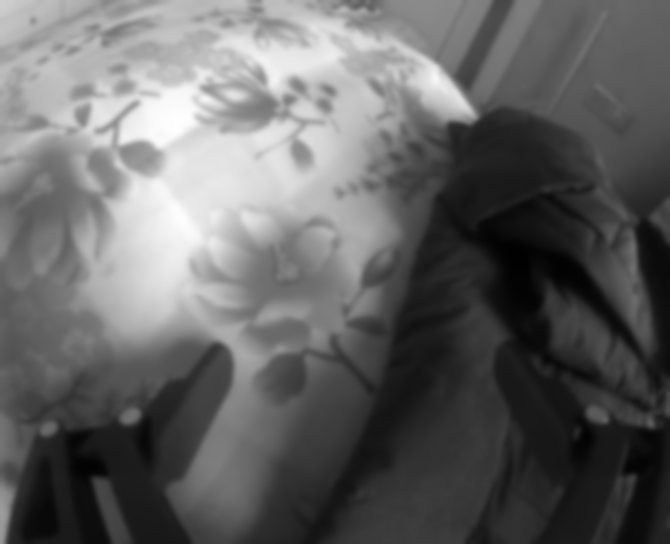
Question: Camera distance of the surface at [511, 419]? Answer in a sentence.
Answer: The depth is 11.3 cm.

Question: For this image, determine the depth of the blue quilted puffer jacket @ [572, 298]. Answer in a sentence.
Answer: I'd say 12.5 cm.

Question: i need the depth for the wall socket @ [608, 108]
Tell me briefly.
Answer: About 66.5 cm.

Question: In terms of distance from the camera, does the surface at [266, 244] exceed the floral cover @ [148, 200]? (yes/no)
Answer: Yes

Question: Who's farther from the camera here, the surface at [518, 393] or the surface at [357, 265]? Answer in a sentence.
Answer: It's the surface at [357, 265].

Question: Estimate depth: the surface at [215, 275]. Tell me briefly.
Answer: About 13.9 cm from the camera.

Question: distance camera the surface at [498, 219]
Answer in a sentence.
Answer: The surface at [498, 219] sits about 15.1 cm away.

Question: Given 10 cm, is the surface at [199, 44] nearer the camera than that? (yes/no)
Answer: No

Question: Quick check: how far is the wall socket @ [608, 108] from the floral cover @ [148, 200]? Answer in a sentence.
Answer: They're about 113.9 cm apart.

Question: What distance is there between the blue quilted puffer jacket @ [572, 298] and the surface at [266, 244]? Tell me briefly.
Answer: Looks like 14.6 cm.

